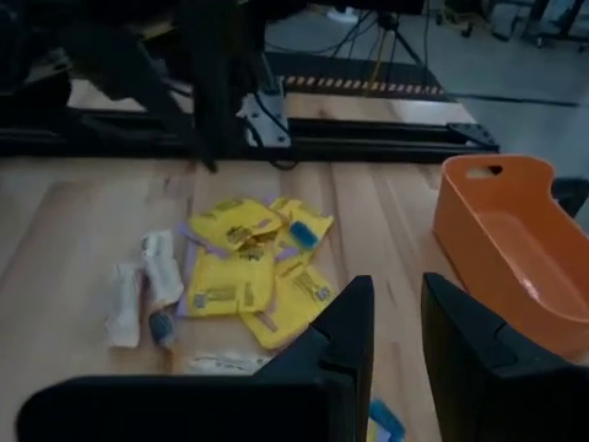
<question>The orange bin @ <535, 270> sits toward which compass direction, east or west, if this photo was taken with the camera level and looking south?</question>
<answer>west</answer>
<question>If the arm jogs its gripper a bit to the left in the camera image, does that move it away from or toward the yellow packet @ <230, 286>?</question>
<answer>toward</answer>
